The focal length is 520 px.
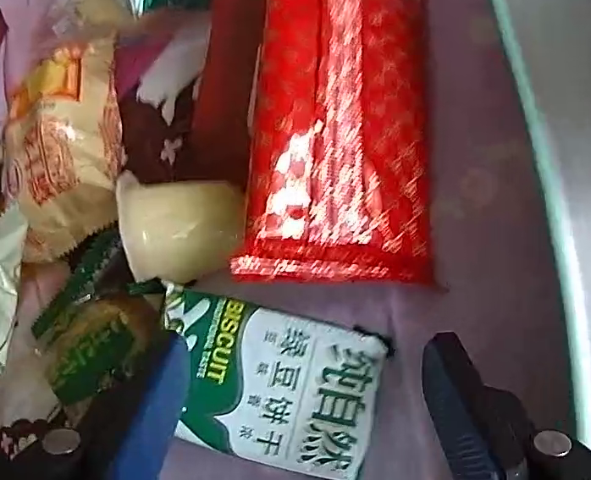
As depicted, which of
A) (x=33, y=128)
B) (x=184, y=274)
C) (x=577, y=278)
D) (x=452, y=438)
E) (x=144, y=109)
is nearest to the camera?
(x=452, y=438)

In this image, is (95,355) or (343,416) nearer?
(343,416)

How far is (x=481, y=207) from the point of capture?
145 millimetres

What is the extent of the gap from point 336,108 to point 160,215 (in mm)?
61

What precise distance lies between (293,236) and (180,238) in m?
0.042

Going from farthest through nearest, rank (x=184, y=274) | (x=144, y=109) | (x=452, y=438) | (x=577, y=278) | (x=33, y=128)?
(x=144, y=109), (x=33, y=128), (x=184, y=274), (x=577, y=278), (x=452, y=438)

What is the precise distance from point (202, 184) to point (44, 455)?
0.343 feet

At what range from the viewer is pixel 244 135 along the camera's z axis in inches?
6.23

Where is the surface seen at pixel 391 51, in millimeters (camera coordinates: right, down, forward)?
(30, -59, 153)

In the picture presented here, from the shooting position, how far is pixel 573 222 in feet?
0.428

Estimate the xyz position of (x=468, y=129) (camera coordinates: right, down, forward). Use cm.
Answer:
(5.3, -3.3, 15.0)

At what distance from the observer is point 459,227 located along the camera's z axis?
0.146 metres

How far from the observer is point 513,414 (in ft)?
0.270

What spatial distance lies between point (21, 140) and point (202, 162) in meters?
0.080

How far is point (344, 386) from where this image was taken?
13.5 cm

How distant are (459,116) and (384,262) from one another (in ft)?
0.176

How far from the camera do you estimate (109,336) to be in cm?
16.6

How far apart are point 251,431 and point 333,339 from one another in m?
0.033

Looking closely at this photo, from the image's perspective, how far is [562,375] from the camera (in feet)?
0.412

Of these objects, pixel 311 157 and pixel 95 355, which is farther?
pixel 95 355

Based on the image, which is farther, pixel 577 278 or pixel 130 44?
pixel 130 44

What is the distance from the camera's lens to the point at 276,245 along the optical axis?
0.423ft

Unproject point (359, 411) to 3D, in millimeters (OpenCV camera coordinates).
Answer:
(17, 46, 134)
